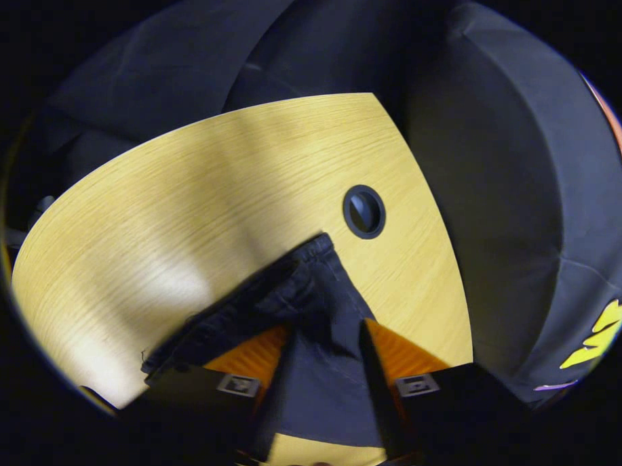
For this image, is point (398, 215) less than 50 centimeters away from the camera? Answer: Yes
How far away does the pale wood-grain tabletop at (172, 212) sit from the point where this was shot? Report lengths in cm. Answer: I'd say 13 centimeters.
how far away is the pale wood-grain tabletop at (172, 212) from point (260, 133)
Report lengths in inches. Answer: Roughly 4 inches.
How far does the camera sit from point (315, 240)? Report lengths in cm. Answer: It's roughly 17 centimeters from the lens.
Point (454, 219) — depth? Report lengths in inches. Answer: Roughly 11 inches.
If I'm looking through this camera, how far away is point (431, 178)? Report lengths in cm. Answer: 26 centimeters, roughly.
